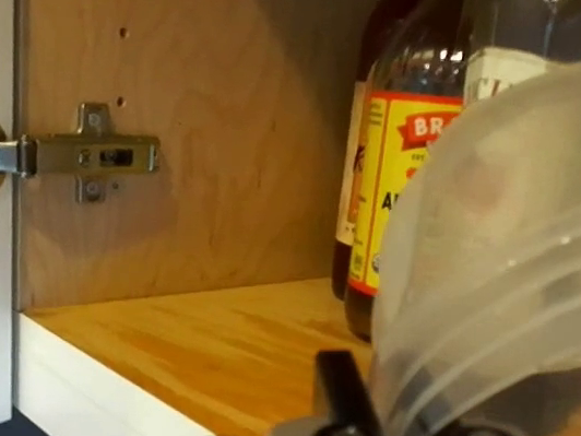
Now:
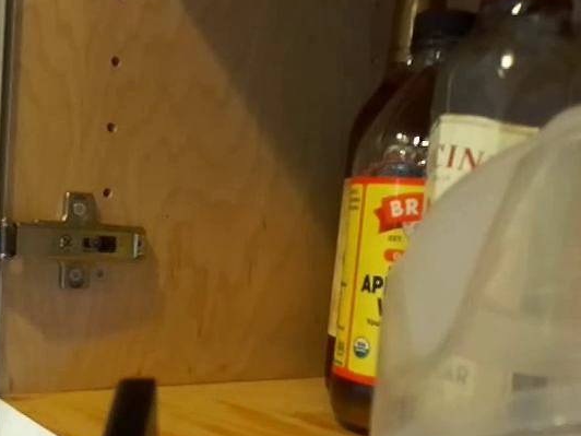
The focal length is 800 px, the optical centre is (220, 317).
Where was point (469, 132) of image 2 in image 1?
[512, 67]
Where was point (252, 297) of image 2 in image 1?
[261, 202]
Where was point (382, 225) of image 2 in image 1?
[405, 143]
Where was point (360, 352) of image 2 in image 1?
[377, 267]
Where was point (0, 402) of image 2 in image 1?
[25, 319]
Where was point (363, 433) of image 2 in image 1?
[368, 340]
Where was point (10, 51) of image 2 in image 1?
out of view
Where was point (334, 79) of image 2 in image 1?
out of view
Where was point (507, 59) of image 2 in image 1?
out of view
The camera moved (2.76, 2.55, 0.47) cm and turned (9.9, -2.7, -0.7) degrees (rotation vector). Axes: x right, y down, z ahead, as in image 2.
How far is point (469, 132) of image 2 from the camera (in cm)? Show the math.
Same point in image 1: (512, 67)
Lens distortion: small
Corrected for the turn = (512, 67) rotated by (-9.9, 2.7, 0.7) degrees = (546, 213)
Disparity in y = 213 - 132 = 81 px
Pixels from centre = 213 - 317 = -104 px
Depth = (focal length * move down - pixels from centre * move ahead) / disparity = (800 * 2.55 - (-104) * 0.47) / 81 = (2040 - (-48.88)) / 81 = 2088.88 / 81 = 25.8 cm
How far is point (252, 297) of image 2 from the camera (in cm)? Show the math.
Same point in image 1: (261, 202)
Lens distortion: small
Corrected for the turn = (261, 202) rotated by (-9.9, 2.7, 0.7) degrees = (299, 342)
Disparity in x = 299 - 252 = 47 px
Pixels from centre = 299 - 220 = 79 px
Depth = (focal length * move right - pixels from centre * move ahead) / disparity = (800 * 2.76 - 79 * 0.47) / 47 = (2208 - 37.13) / 47 = 2170.87 / 47 = 46.2 cm
